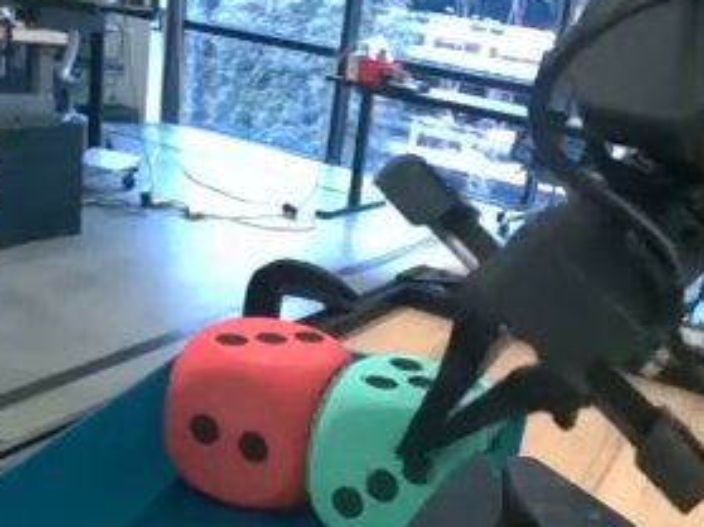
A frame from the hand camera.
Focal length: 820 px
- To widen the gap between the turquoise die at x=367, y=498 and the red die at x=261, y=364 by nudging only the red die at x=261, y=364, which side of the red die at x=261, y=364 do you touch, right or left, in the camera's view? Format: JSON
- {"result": "right"}
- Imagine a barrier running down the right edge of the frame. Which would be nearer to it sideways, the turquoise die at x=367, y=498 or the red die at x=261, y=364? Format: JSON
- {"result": "the turquoise die"}
